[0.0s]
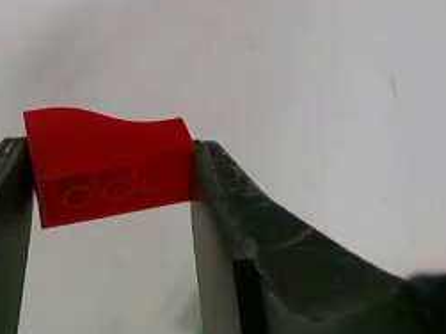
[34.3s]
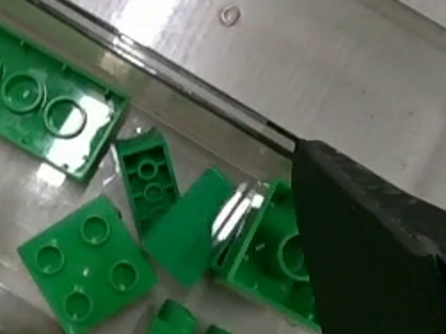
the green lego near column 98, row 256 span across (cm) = 3.2
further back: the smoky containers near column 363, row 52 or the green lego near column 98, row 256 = smoky containers
